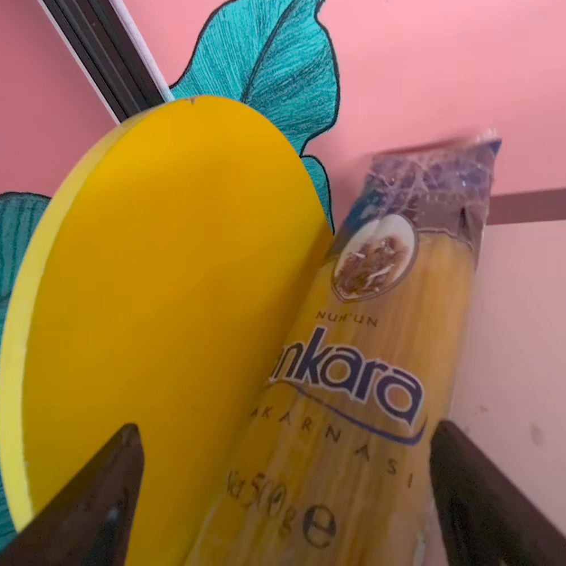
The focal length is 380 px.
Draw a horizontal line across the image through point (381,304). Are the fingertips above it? no
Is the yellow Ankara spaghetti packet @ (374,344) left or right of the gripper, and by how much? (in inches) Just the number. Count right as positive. +1.4
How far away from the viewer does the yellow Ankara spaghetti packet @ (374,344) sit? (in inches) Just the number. 5.9
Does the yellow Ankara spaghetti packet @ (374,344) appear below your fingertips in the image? no
